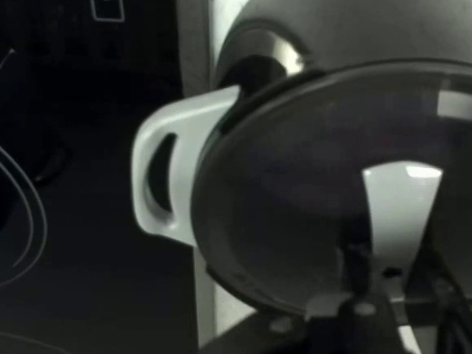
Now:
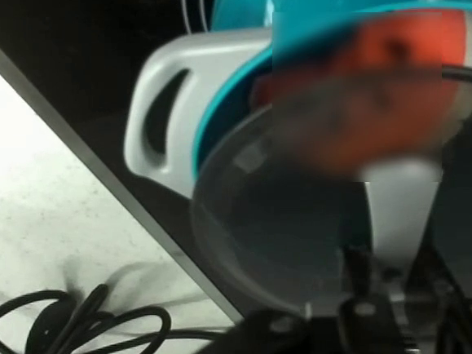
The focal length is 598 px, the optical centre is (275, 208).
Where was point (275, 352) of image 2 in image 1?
on the gripper
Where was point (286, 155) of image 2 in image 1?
moved
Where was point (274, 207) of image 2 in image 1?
moved
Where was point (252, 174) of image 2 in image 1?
moved
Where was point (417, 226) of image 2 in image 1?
moved
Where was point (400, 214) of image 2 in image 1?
moved
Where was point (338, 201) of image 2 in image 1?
moved
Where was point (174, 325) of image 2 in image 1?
out of view
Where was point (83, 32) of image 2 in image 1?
out of view
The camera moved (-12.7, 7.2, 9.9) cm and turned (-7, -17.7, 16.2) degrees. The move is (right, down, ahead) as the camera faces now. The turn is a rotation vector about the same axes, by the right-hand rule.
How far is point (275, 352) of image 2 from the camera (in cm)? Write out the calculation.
In image 1: it moves with the camera, so can't triangulate
Estimated depth ≈ 11.0 cm
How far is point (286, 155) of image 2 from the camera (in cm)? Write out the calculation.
In image 1: it moved, so can't triangulate
Estimated depth ≈ 14.8 cm
